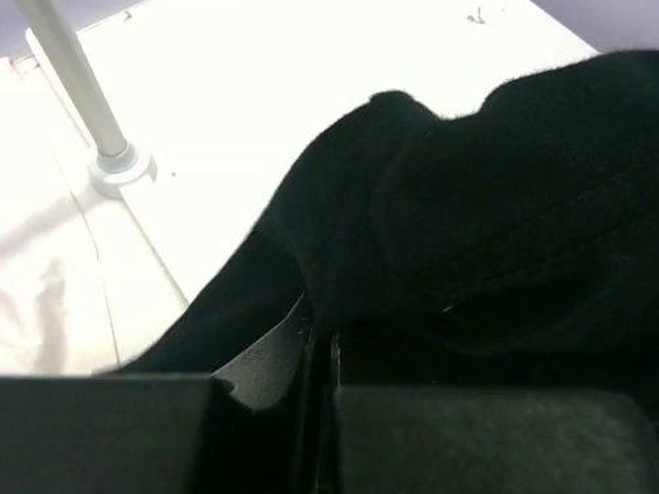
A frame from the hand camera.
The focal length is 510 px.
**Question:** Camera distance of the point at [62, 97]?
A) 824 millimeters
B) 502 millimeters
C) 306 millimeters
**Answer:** B

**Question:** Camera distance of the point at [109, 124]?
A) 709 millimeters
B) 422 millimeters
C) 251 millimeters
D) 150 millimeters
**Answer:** B

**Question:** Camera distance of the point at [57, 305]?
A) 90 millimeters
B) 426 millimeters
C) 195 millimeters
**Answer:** B

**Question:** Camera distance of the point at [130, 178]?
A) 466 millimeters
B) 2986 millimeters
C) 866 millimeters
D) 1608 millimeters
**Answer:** A

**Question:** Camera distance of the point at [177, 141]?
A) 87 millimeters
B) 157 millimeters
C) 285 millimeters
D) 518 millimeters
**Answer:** D

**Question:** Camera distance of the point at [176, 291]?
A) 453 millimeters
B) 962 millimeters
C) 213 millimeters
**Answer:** A

